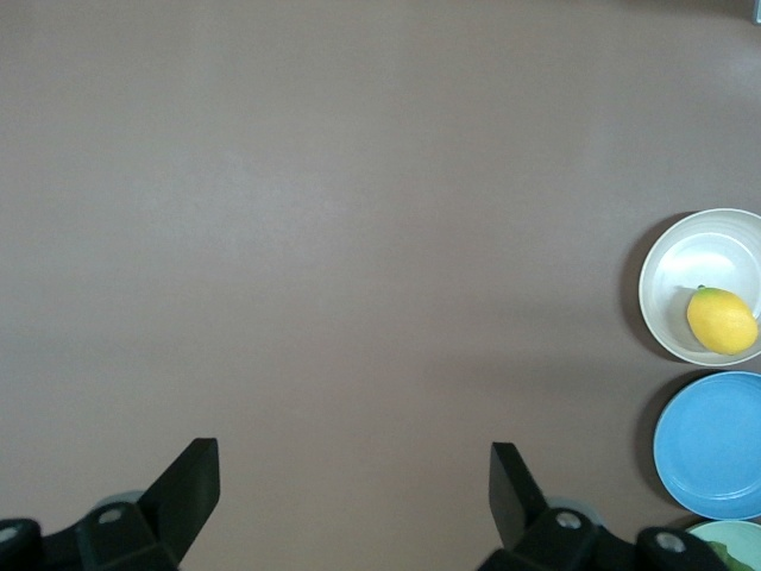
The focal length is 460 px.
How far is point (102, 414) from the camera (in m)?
0.628
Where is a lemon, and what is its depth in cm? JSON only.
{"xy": [722, 321], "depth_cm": 54.0}
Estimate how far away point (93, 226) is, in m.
0.609
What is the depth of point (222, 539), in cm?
63.7
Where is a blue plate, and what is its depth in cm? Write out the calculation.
Location: (706, 446)
Endpoints: (707, 376), (707, 516)
Span in pixels = 516 − 376 = 140 px
Real span ≈ 18.7 cm
Distance = focal length × real span / span in pixels = 460 × 18.7 / 140 = 61.4 cm
